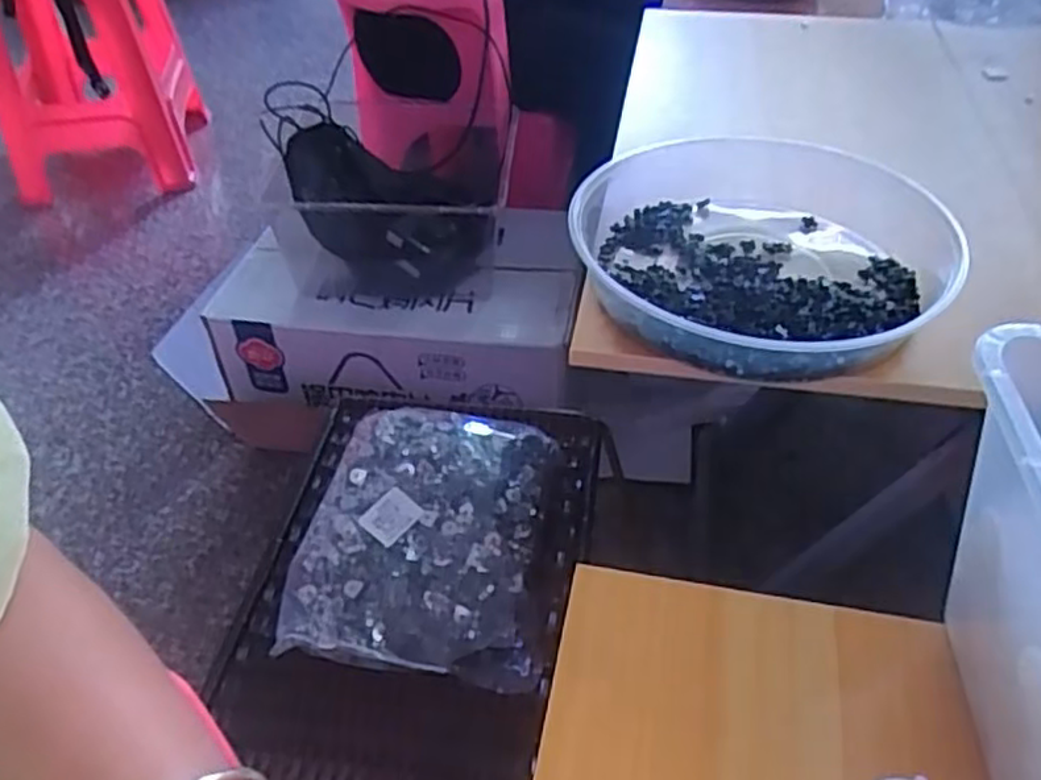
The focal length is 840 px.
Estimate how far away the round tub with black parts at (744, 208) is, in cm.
51.8
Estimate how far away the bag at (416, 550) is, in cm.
60.0
